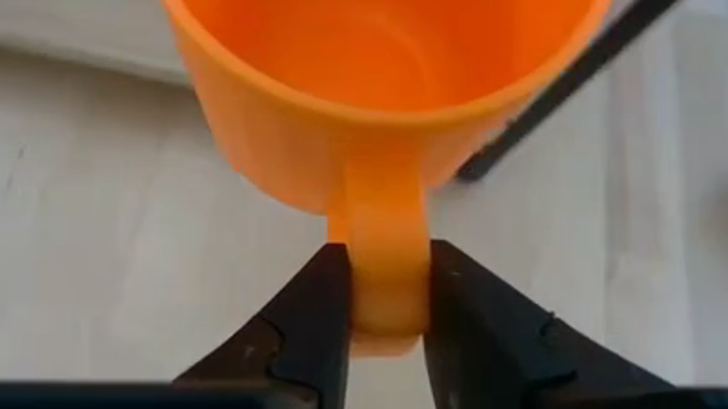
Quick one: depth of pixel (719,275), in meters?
0.337 m.
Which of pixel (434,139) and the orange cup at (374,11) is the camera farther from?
The orange cup at (374,11).
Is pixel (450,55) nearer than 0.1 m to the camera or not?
No.
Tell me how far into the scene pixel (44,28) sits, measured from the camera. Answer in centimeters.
25.6 cm.
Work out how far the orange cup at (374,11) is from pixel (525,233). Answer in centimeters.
18.2 cm.
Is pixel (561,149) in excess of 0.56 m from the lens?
No.
